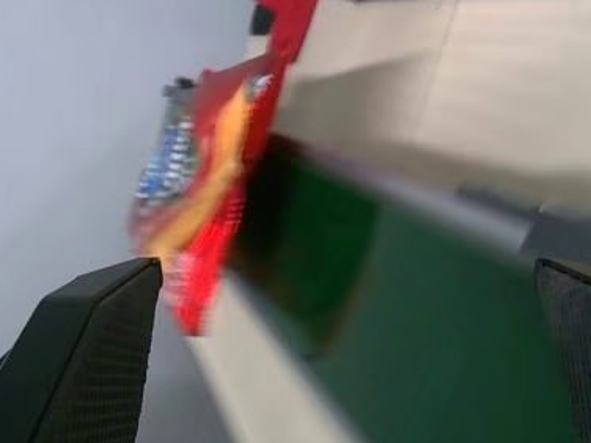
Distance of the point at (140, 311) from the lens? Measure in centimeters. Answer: 9.3 cm
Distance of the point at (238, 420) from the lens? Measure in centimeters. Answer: 56.9 cm
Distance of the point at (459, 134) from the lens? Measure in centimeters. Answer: 32.4 cm
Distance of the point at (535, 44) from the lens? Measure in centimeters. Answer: 28.6 cm
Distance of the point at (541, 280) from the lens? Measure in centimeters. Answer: 10.6 cm
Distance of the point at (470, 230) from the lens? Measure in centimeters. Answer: 18.8 cm
